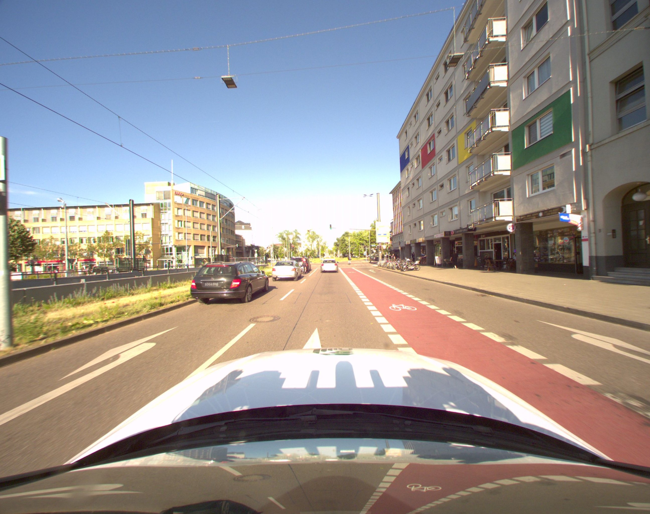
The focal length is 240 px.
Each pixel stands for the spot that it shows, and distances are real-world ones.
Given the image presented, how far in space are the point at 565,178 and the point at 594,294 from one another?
6.94 meters

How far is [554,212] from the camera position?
12.2 m

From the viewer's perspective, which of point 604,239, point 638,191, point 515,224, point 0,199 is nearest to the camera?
point 0,199

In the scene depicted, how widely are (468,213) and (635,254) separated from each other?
11.0 meters

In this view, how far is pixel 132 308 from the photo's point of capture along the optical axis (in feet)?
23.1

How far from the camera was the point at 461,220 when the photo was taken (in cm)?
2142

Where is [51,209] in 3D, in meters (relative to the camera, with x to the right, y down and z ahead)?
(-84.81, -13.80, 74.09)

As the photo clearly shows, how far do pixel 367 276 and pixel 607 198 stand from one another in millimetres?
13248

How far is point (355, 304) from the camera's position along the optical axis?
782 centimetres

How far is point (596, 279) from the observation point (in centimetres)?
1049

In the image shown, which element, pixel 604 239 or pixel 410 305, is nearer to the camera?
pixel 410 305

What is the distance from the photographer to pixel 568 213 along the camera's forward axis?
12.1 m

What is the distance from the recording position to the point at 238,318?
6.34m

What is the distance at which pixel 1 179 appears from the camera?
417 centimetres

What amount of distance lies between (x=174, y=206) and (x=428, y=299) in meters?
78.1

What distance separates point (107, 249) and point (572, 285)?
93.6m

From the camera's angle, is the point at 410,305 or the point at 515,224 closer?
the point at 410,305

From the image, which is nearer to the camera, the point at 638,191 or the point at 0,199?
the point at 0,199

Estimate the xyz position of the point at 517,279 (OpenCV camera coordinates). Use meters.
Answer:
(9.50, 1.21, 12.31)

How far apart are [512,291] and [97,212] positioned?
101 m

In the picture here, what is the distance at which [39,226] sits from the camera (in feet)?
239

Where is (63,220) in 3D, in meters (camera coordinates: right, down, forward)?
(-80.63, -10.38, 73.73)

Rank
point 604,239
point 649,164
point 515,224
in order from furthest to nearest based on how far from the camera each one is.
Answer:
1. point 515,224
2. point 604,239
3. point 649,164
